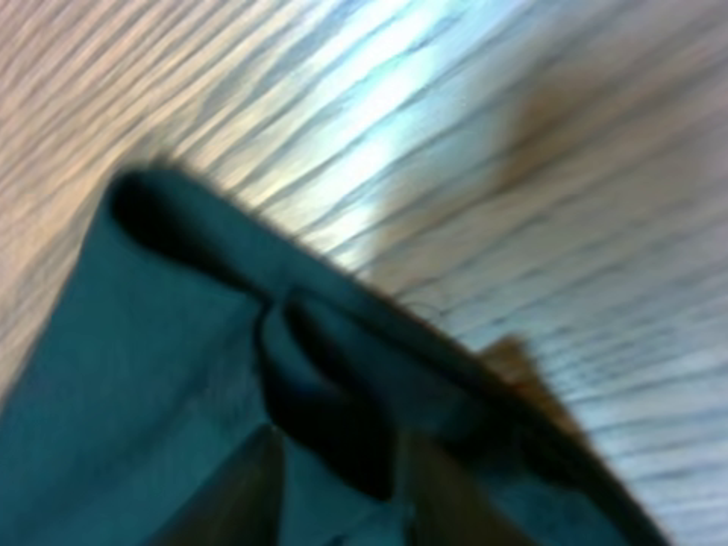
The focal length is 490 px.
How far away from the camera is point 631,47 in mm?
103

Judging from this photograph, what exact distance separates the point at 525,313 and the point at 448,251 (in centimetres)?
2.6

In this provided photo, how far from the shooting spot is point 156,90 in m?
0.13

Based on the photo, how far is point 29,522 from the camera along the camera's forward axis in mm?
224

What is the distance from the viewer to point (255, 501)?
66 millimetres

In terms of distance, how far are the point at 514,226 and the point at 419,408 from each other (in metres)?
0.06

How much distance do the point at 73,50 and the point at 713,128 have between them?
0.16 metres

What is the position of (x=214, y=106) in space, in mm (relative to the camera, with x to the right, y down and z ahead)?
(-40, -45, 130)

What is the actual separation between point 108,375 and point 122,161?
0.08 m

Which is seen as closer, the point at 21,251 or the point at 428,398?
the point at 428,398

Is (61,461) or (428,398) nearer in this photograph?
(428,398)

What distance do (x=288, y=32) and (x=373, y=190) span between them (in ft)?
0.14

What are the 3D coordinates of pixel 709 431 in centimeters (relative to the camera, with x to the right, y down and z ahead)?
(8.7, 4.0, 12.8)

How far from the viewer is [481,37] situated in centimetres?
10.9

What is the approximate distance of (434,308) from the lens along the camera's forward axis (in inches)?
5.33

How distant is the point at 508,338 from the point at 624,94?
6.4 centimetres

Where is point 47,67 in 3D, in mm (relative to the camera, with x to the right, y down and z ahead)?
(-93, -61, 138)

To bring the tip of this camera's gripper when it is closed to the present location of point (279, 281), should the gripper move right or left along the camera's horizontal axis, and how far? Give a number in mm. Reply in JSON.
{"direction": "left", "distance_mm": 19}

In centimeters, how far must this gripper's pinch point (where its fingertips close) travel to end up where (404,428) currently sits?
5.0

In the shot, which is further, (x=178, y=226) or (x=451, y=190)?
(x=178, y=226)

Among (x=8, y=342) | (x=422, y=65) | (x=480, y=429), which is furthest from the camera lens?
(x=8, y=342)

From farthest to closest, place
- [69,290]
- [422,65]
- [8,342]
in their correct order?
[8,342], [69,290], [422,65]

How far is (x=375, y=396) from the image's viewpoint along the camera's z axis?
0.14 metres

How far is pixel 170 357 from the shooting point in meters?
0.16

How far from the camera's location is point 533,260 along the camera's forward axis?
124 millimetres

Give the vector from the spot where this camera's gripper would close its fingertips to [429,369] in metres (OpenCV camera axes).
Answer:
(0.023, -0.008, 0.041)

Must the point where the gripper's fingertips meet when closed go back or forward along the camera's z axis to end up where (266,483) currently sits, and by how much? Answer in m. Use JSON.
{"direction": "back", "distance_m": 0.022}
